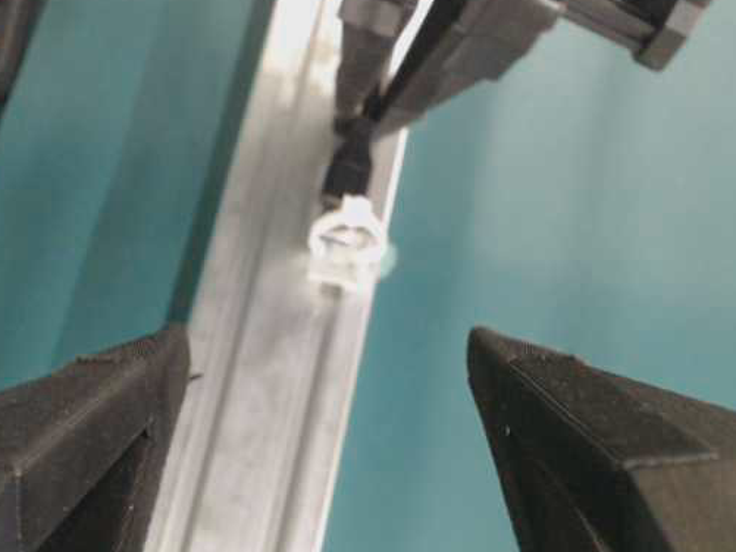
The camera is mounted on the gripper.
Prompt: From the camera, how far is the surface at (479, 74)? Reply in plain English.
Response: In camera coordinates, the surface at (479, 74) has a depth of 26.1 cm.

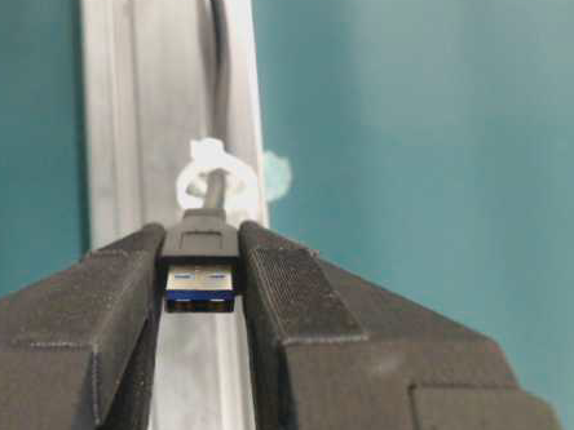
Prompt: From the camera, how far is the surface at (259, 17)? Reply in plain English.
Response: In camera coordinates, the surface at (259, 17) has a depth of 31.6 cm.

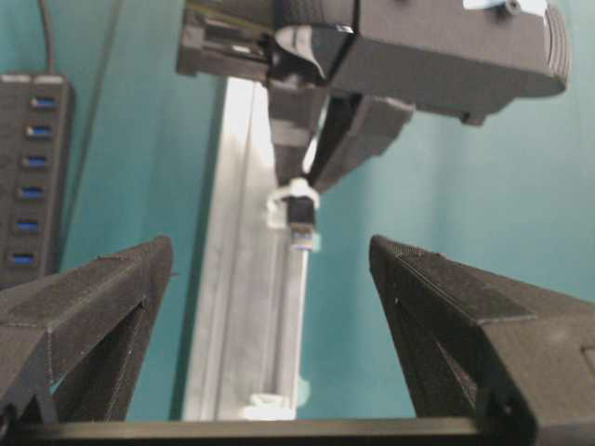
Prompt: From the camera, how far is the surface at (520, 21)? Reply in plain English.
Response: In camera coordinates, the surface at (520, 21) has a depth of 20.2 cm.

